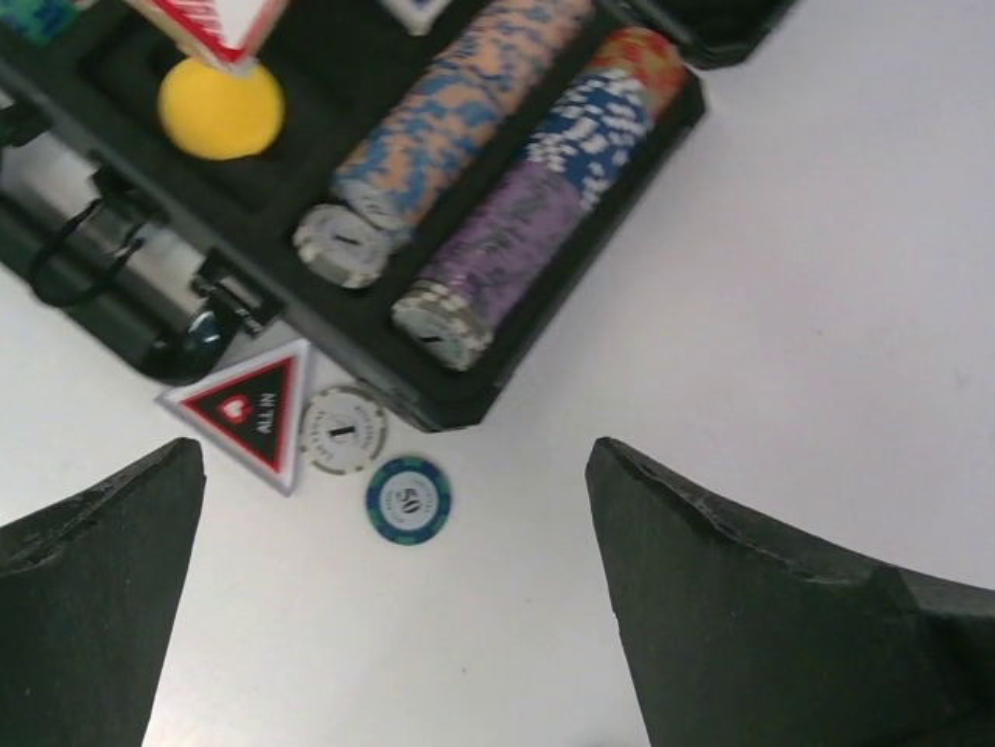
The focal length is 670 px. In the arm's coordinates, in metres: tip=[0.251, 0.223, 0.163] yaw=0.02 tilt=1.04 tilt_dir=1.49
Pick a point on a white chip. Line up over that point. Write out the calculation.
White chip: at (344, 428)
Where the gripper would land: (339, 458)
Error right in the picture: about 0.002 m
Error up in the picture: about 0.014 m
Picture right, in the arm's axes = (cos(yaw), sin(yaw)) = (cos(0.02), sin(0.02)) = (1.000, 0.020)
Picture up, in the arm's axes = (-sin(yaw), cos(yaw)) = (-0.020, 1.000)
Move = error right * picture right + error up * picture up = 0.002 * (1.000, 0.020) + 0.014 * (-0.020, 1.000) = (0.002, 0.014) m
Goal = tip + move = (0.251, 0.223) + (0.002, 0.014) = (0.253, 0.237) m
Distance to move = sqrt(0.002^2 + 0.014^2) = 0.014 m
Lined up already (within 0.02 m)? 0.014 < 0.02, so yes
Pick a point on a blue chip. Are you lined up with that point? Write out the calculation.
Blue chip: at (409, 498)
Where the gripper would land: (339, 458)
Error right in the picture: about 0.033 m
Error up in the picture: about -0.018 m
Picture right, in the arm's axes = (cos(yaw), sin(yaw)) = (cos(0.02), sin(0.02)) = (1.000, 0.020)
Picture up, in the arm's axes = (-sin(yaw), cos(yaw)) = (-0.020, 1.000)
Move = error right * picture right + error up * picture up = 0.033 * (1.000, 0.020) + (-0.018) * (-0.020, 1.000) = (0.033, -0.017) m
Goal = tip + move = (0.251, 0.223) + (0.033, -0.017) = (0.284, 0.206) m
Distance to move = sqrt(0.033^2 + (-0.017)^2) = 0.037 m
Lined up (within 0.02 m)? 0.037 >= 0.02, so no
